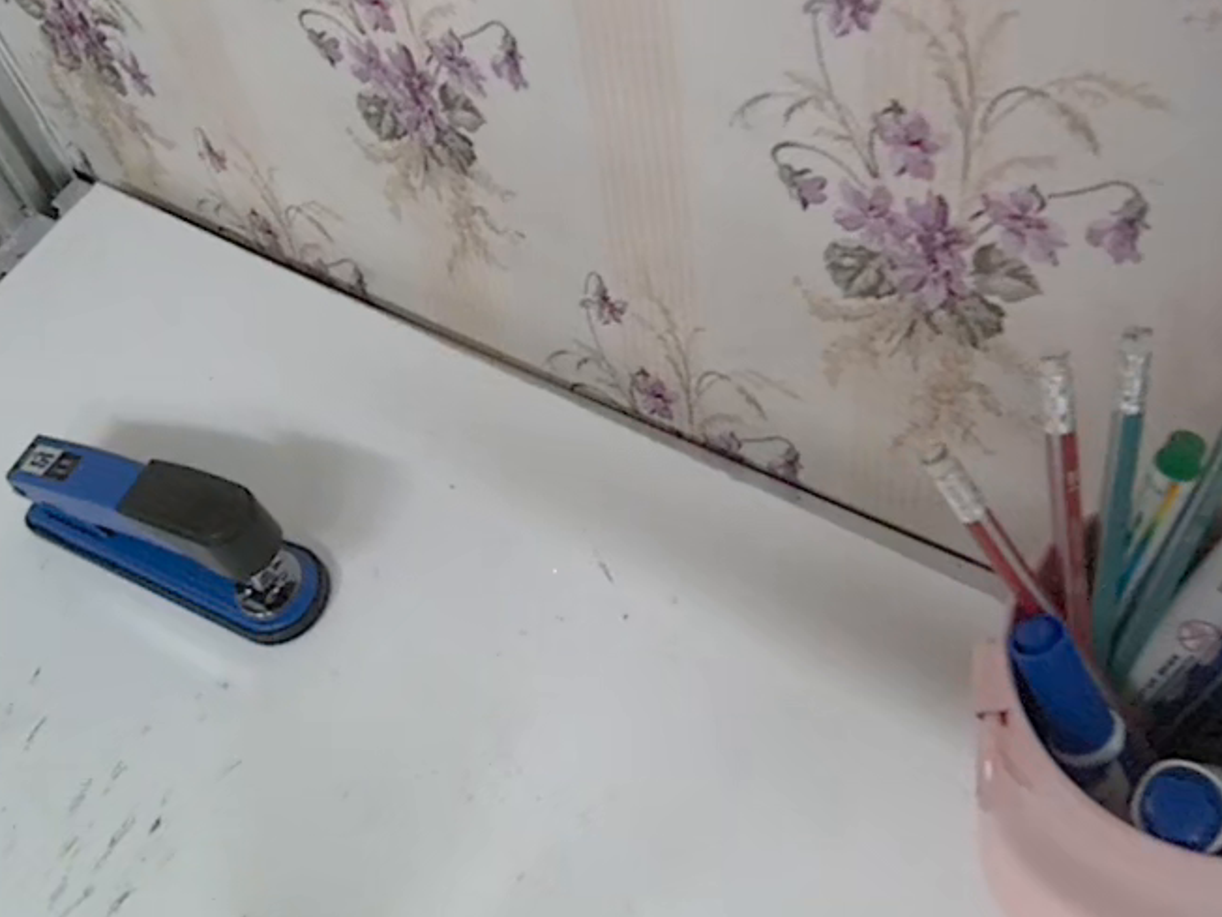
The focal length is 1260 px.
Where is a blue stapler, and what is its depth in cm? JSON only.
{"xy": [175, 529], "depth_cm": 48.5}
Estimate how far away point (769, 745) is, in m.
0.438
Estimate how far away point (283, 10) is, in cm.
50.9
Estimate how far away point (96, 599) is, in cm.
54.3
